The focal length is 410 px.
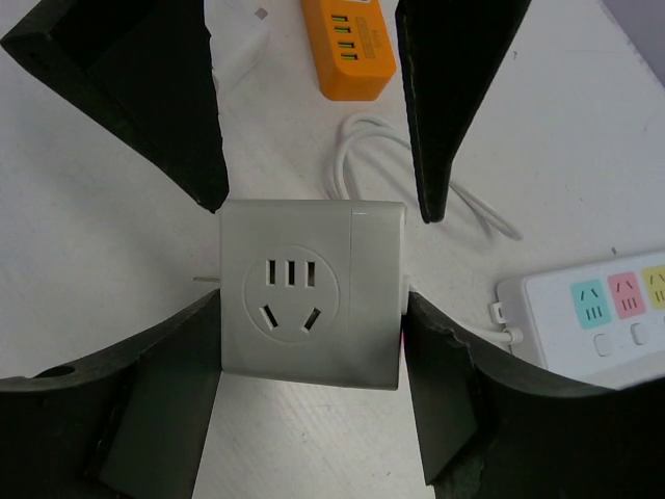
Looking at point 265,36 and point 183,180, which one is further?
point 265,36

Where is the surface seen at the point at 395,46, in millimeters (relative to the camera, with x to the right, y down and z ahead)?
(53, -176, 340)

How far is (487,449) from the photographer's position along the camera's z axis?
0.221ft

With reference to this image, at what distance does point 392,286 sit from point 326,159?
18.8cm

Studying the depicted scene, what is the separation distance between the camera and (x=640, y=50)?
1.561 feet

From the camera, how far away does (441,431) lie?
0.313 ft

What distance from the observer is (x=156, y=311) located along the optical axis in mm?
231

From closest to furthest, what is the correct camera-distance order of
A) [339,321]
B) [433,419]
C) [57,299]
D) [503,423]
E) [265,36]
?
[503,423], [433,419], [339,321], [57,299], [265,36]

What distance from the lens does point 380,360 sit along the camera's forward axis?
12.3 centimetres

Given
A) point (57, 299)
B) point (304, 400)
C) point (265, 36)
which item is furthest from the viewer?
point (265, 36)

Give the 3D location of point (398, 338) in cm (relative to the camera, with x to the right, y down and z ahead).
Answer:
(2.0, 2.5, 12.3)

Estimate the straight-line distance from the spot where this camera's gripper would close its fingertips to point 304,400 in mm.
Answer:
121

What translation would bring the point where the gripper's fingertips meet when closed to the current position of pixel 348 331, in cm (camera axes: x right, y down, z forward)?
(1.1, 0.6, -2.6)

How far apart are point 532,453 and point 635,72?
0.55 meters

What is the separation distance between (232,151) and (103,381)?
0.22 m

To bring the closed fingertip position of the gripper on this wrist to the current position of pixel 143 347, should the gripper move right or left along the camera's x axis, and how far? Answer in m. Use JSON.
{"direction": "left", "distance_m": 0.036}

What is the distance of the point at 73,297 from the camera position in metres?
0.22

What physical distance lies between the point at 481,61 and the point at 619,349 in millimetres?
308

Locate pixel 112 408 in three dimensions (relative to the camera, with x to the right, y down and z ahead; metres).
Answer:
(-0.038, 0.027, 0.070)

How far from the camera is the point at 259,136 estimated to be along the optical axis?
0.911 ft

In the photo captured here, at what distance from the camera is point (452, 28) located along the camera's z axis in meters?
0.08

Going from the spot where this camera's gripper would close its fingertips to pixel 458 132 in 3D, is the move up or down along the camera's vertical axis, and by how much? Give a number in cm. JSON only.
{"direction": "up", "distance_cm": 4.7}

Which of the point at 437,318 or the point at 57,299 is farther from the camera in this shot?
the point at 57,299

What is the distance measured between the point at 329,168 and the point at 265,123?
5.4 cm

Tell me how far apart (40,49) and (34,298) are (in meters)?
0.15

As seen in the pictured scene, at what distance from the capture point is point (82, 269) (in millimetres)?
223
